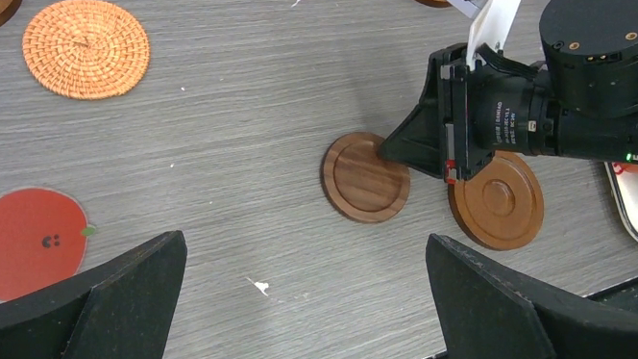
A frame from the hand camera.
Camera distance of the dark coaster @ (367, 182)?
a) 391 millimeters b) 250 millimeters c) 159 millimeters
a
Camera distance of the woven coaster @ (86, 48)?
a) 353 millimeters b) 187 millimeters
a
Camera distance of the orange fruit-print coaster @ (31, 230)?
a) 179 millimeters b) 541 millimeters c) 311 millimeters
c
Find the true width of the dark coaster @ (367, 182).
a) 88 millimeters b) 375 millimeters c) 181 millimeters
a
